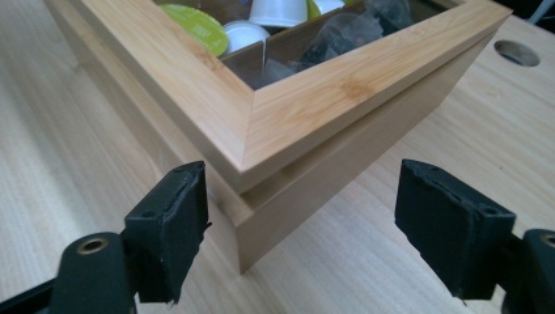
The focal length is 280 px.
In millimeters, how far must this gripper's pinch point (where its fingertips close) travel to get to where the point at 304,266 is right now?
77

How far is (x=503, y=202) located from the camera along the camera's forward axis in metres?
0.20

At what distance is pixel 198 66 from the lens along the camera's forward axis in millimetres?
104

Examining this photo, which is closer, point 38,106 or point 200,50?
point 200,50

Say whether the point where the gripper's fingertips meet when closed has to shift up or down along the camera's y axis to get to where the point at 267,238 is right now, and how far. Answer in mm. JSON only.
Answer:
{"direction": "down", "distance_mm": 34}

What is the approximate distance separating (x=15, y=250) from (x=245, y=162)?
160mm

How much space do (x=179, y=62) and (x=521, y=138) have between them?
0.28 m

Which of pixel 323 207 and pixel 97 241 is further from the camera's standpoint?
pixel 323 207

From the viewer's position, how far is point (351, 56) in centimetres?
12.2

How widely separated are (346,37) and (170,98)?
13.5 cm

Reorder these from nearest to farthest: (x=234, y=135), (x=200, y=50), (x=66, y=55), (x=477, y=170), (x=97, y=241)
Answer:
(x=97, y=241)
(x=234, y=135)
(x=200, y=50)
(x=477, y=170)
(x=66, y=55)

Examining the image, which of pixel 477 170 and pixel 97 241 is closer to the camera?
pixel 97 241

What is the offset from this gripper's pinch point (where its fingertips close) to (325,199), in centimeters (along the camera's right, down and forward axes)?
(2.2, 1.8, 6.7)

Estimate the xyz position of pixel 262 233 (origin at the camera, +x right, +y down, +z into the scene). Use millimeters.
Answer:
(-6, 35, 133)

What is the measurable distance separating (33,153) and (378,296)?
9.36 inches

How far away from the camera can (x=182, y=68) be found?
10.2 cm

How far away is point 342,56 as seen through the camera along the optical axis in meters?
0.12

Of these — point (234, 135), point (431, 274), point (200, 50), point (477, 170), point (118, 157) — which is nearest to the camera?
point (234, 135)

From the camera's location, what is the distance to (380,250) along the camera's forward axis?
17.6 centimetres

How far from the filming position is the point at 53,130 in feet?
0.66

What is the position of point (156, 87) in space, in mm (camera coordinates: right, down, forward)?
(-42, -25, 100)

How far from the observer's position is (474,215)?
0.07m

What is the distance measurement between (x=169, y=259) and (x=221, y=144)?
35 millimetres

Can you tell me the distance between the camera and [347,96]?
0.11 meters

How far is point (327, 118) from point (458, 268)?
2.23 inches

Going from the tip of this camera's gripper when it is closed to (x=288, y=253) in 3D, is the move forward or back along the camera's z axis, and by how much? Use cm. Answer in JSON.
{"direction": "forward", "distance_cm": 5.7}

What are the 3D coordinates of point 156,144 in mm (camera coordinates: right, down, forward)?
(-61, -7, 143)
